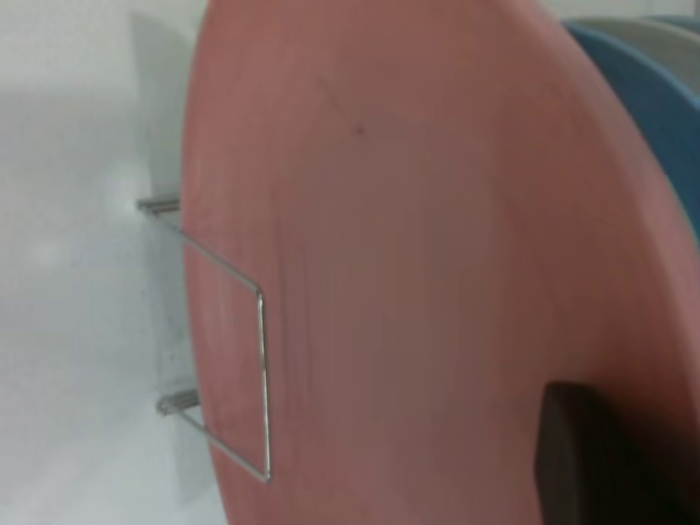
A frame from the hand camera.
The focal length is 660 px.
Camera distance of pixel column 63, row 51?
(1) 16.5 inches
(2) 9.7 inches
(2) 9.7 inches
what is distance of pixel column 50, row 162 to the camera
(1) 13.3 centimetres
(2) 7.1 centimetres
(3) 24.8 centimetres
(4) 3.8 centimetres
(3) 24.8 centimetres
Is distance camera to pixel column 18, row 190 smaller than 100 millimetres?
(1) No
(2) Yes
(1) No
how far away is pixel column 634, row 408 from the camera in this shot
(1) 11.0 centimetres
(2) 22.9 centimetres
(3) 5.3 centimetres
(1) 11.0 centimetres
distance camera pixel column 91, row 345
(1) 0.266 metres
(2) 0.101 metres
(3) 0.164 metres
(1) 0.266 metres
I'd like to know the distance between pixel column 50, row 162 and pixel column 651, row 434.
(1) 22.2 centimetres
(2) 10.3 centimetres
(1) 22.2 centimetres
